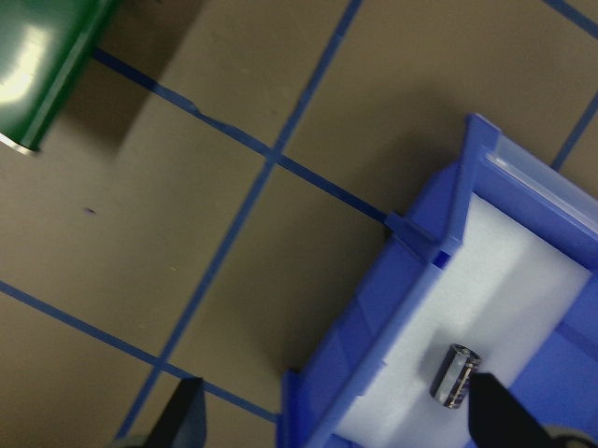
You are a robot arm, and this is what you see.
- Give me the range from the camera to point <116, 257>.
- about 39.0 cm
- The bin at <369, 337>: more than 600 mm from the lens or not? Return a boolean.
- false
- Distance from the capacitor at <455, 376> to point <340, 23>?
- about 33.3 cm
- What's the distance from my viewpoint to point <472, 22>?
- about 35.9 cm
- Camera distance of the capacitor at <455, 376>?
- about 40.6 cm
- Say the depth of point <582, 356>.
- about 42.0 cm
